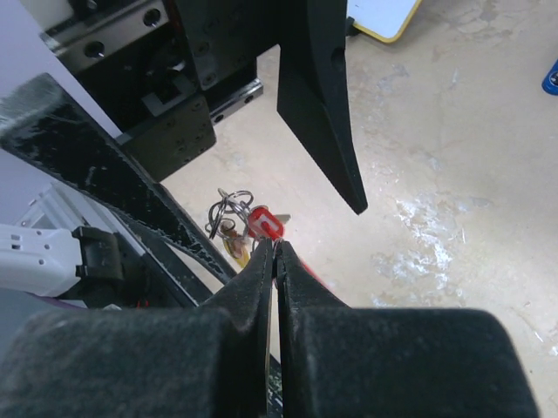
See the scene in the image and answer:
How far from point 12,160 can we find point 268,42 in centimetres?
62.5

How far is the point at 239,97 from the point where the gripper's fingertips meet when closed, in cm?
8.8

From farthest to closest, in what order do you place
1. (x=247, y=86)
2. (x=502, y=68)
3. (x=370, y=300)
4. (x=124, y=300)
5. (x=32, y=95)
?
1. (x=502, y=68)
2. (x=124, y=300)
3. (x=370, y=300)
4. (x=247, y=86)
5. (x=32, y=95)

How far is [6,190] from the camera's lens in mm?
591

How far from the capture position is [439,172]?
0.478 m

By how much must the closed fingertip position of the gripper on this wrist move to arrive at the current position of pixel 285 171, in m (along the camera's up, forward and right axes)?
(0.081, 0.391, 0.002)

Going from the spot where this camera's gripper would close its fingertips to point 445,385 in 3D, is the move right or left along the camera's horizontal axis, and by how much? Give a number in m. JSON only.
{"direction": "right", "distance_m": 0.016}

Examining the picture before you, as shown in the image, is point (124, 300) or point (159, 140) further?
point (124, 300)

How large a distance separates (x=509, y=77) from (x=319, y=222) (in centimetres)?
35.6

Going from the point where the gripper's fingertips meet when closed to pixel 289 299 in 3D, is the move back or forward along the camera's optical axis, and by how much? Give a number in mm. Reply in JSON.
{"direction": "back", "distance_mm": 65}

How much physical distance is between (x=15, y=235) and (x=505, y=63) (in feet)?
2.217

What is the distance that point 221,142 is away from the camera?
0.593 m

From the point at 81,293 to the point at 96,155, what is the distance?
0.362 meters

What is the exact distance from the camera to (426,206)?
0.466m

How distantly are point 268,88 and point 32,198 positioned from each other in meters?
0.486

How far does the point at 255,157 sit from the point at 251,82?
0.382 metres

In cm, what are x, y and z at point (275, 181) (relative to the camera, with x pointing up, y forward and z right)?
(5.0, 53.9, -1.5)

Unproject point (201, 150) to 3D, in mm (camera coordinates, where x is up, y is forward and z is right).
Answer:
(34, 185, -45)

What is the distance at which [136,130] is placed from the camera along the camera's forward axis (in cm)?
14.2

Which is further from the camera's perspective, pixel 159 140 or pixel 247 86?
pixel 247 86

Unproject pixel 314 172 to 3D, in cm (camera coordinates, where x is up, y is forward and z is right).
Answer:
(6.3, 52.7, 4.5)

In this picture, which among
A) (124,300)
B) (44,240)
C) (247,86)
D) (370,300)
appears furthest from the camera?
(124,300)

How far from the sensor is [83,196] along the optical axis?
62.3 cm

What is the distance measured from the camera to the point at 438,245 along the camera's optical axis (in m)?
0.445

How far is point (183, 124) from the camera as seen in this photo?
155mm

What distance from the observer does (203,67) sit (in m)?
0.131
